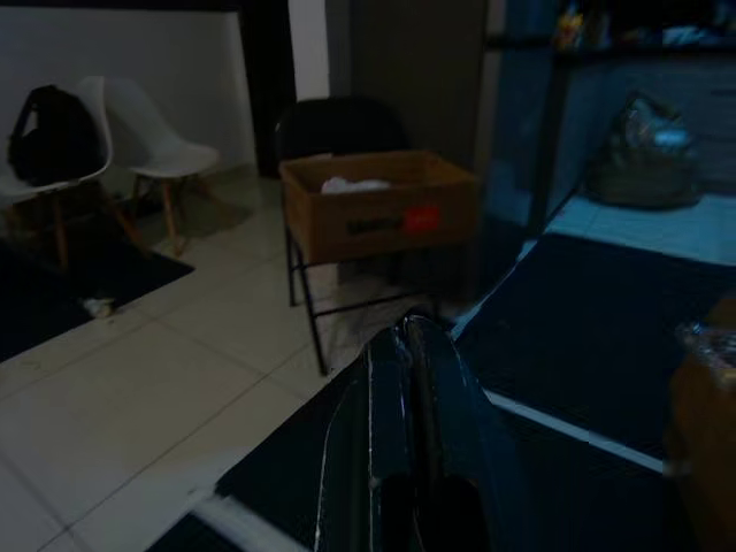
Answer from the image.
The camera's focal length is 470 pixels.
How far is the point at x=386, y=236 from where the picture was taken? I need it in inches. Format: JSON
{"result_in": 43}
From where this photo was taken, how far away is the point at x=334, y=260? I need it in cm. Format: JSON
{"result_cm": 108}
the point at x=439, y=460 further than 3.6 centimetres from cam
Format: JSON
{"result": true}
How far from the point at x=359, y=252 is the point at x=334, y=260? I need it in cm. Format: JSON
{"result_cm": 6}
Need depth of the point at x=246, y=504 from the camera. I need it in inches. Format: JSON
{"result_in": 38}
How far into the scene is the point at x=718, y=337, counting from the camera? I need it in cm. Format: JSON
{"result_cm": 87}
